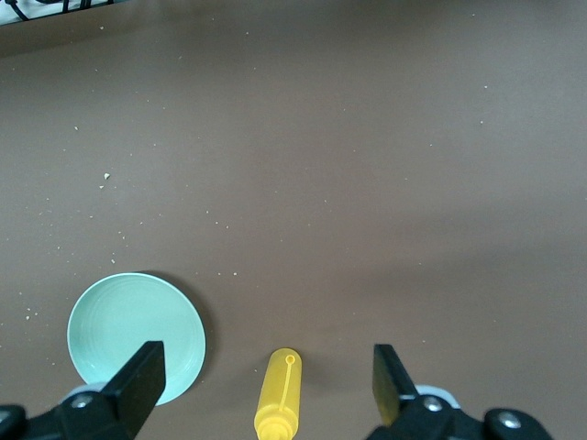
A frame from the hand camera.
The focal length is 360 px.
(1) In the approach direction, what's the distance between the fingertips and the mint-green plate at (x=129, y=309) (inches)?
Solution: Measured along the approach axis, the fingertips are short of the mint-green plate at (x=129, y=309) by 13.3 in.
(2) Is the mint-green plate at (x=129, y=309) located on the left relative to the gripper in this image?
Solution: Yes
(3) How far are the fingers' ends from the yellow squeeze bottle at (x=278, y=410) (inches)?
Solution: The Euclidean distance from the gripper fingertips to the yellow squeeze bottle at (x=278, y=410) is 10.1 in.
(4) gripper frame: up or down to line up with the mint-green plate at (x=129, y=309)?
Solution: In the tool frame, the vertical direction toward the mint-green plate at (x=129, y=309) is down.
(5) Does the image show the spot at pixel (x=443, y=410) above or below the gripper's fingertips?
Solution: The spot at pixel (x=443, y=410) appears below the gripper's fingertips in the image.
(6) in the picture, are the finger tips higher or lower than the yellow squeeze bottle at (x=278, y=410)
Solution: In the picture, the finger tips appear higher than the yellow squeeze bottle at (x=278, y=410).
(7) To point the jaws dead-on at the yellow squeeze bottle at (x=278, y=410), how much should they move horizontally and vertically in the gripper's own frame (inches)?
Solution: To line the gripper up with the yellow squeeze bottle at (x=278, y=410) in its own frame, it should move 0.2 in to the left and 6.5 in down.
